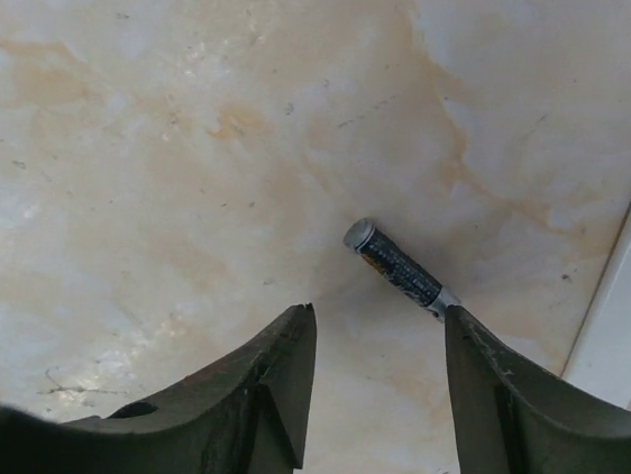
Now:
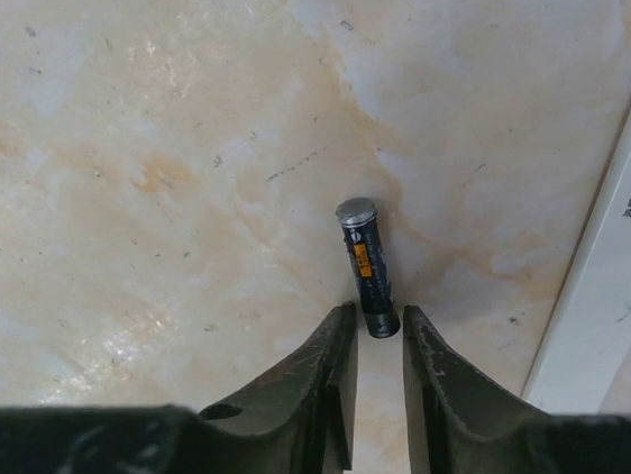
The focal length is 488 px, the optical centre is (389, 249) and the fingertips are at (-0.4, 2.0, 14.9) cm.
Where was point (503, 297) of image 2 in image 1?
[557, 252]
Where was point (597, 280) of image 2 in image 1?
out of view
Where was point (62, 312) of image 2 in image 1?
[127, 263]
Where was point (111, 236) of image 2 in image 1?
[181, 185]
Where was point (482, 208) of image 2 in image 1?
[542, 160]
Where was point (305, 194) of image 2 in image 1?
[372, 144]
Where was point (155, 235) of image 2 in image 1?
[223, 184]
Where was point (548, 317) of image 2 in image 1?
[600, 275]
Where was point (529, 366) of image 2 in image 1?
[579, 326]
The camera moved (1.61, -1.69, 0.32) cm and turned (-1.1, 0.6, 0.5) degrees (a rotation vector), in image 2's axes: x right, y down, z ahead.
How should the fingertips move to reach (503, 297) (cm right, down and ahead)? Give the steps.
In image 1: (557, 252)
Lens distortion: small
With the camera's turn undone = (557, 252) rotated by (1.1, -0.6, -0.5) degrees = (551, 241)
Parallax in y = 241 − 297 = -56 px
Pixels from centre = 241 − 249 = -8 px
Depth = (focal length × move down − pixels from centre × move ahead) / parallax = (488 × (-1.69) − (-8) × 0.32) / (-56) = (-824.72 − (-2.56)) / (-56) = -822.16 / (-56) = 14.7 cm
Right of the camera = (x − centre x) × depth / focal length = (503 − 389) × 14.7 / 488 = 3.4 cm
Down from the camera = (y − centre y) × depth / focal length = (297 − 249) × 14.7 / 488 = 1.4 cm
Offset = (right, down, depth) − fingertips = (3.4, 1.4, 14.7) − (-0.4, 2.0, 14.9) = (3.8, -0.6, -0.2) cm
Would closing now pinch that exact spot? maybe
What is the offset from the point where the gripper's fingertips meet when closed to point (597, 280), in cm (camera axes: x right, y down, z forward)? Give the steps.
In image 1: out of view, so can't triangulate
Depth ≈ 14.6 cm
Right of the camera = (x − centre x) × depth / focal length = (597 − 389) × 14.6 / 488 = 6.2 cm
Down from the camera = (y − centre y) × depth / focal length = (280 − 249) × 14.6 / 488 = 0.9 cm
Offset = (right, down, depth) − fingertips = (6.2, 0.9, 14.6) − (-0.4, 2.0, 14.9) = (6.6, -1.1, -0.3) cm
Would closing now pinch that exact spot? no
